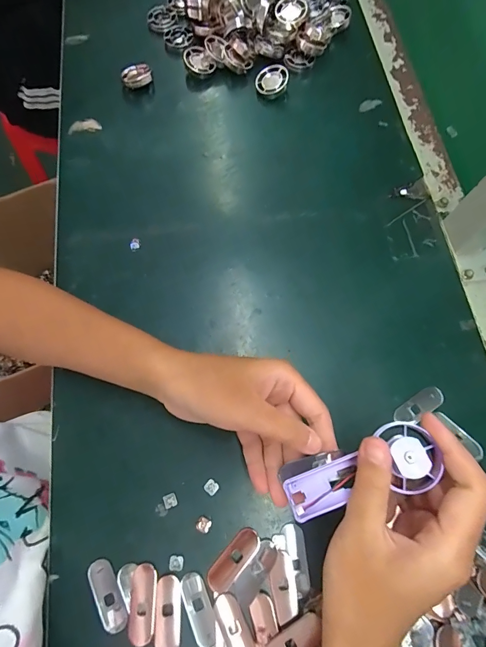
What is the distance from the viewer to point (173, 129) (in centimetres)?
41.6

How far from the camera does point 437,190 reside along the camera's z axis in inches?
15.48

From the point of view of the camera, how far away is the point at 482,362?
329 mm

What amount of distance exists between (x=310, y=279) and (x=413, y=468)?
0.223m

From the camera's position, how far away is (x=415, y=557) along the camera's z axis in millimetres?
181

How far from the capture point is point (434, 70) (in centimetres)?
70.2

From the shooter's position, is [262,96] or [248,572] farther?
[262,96]

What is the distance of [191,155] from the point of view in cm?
40.3

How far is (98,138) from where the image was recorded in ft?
1.346

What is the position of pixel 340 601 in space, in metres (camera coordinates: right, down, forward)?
(0.053, 0.152, 0.194)

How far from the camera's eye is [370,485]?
195mm

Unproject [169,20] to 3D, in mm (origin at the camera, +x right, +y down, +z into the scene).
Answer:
(-100, -409, 479)

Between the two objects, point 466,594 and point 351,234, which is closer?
point 466,594

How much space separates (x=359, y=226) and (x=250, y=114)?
0.195 metres

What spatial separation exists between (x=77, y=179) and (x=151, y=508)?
34.3 centimetres

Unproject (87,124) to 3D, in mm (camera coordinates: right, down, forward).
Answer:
(-181, -232, 414)

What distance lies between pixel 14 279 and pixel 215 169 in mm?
231

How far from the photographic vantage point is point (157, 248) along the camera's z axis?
0.367 metres

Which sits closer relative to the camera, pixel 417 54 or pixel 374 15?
pixel 374 15

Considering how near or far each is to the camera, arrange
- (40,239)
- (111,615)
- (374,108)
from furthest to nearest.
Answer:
(40,239) → (374,108) → (111,615)

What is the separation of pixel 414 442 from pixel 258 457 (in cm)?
10.9

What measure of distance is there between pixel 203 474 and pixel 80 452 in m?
0.106

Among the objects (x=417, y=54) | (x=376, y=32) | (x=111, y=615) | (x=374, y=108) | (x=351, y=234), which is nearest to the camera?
(x=111, y=615)
